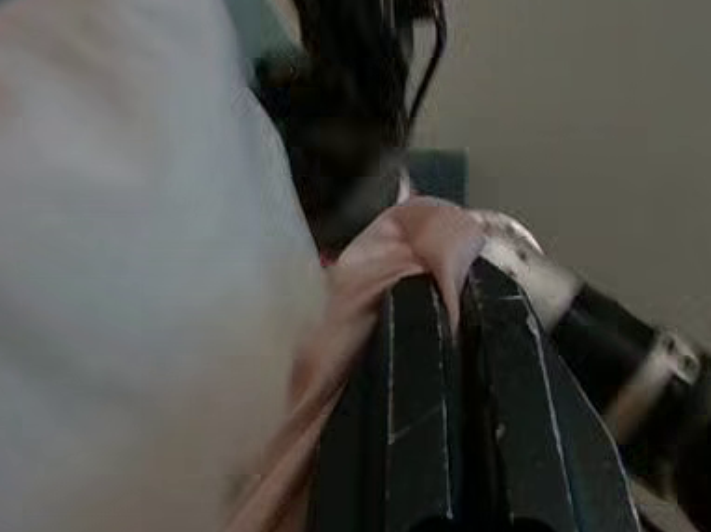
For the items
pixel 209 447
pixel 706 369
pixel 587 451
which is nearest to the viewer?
pixel 587 451

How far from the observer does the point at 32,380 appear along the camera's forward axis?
96 millimetres

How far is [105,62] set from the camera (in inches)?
5.44

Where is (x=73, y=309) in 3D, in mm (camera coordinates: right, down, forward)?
(-37, 6, 102)

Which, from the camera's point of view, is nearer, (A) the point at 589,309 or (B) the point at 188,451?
(B) the point at 188,451

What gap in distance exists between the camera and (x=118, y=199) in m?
0.115

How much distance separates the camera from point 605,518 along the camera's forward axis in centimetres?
6.7

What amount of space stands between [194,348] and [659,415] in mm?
263

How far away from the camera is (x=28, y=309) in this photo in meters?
0.100

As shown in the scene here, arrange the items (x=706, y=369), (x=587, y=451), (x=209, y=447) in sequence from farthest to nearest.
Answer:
(x=706, y=369)
(x=209, y=447)
(x=587, y=451)

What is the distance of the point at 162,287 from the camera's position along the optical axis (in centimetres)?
11.0

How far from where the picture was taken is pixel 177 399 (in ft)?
0.332

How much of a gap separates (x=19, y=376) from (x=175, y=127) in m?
0.056

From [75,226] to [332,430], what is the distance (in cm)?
5.3

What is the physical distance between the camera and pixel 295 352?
11.3cm

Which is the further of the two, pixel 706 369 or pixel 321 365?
pixel 706 369

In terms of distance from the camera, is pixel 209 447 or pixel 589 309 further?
pixel 589 309

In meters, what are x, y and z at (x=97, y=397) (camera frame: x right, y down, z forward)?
(-0.032, 0.016, 0.098)

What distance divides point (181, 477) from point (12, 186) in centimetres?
4.7

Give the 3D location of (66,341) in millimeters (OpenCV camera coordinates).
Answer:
(-37, 10, 100)

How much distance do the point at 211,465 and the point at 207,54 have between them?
96mm

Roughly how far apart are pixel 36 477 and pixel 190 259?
0.037m

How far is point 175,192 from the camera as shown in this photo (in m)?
0.124
